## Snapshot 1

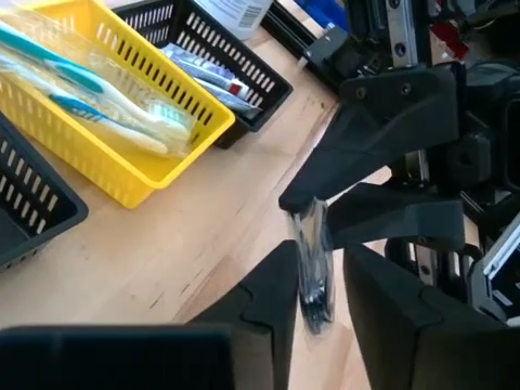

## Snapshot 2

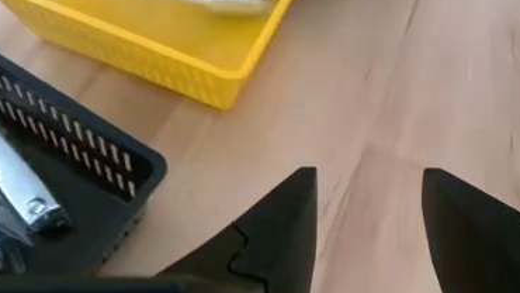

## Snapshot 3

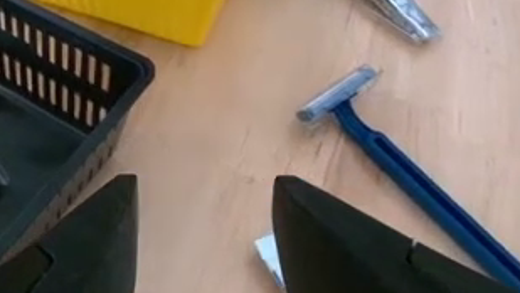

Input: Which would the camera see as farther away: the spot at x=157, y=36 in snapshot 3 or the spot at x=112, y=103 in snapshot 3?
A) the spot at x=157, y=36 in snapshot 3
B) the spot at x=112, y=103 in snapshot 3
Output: A)
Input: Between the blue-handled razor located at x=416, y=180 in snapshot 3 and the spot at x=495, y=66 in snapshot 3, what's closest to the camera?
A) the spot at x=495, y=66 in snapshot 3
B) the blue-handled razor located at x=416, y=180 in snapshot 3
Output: B)
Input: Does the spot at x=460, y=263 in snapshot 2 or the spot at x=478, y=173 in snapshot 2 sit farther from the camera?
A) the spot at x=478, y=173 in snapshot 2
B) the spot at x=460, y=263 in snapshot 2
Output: A)
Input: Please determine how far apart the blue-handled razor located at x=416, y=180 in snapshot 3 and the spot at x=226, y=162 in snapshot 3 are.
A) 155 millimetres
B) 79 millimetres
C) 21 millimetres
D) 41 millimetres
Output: B)
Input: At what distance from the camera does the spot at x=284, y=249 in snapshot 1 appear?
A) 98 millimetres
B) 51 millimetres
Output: A)
